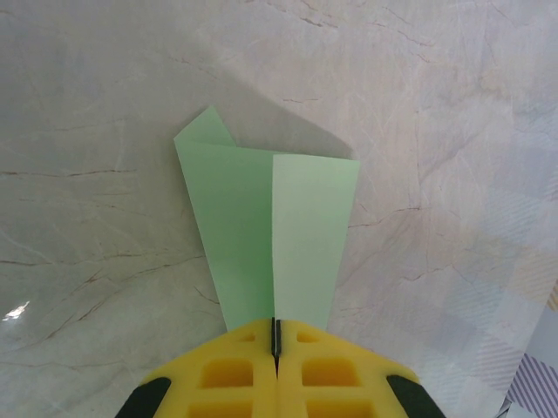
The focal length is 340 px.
Prompt: What depth would a depth sensor at the camera report for point [343, 244]? Tell me briefly.
Response: I'd say 166 millimetres.

Prompt: camera to point [503, 48] distance pls
Tell me briefly.
Response: I'd say 206 millimetres.

Prompt: What's the distance to point [377, 347] from the camera position? Tell me briefly.
Response: I'd estimate 222 millimetres.

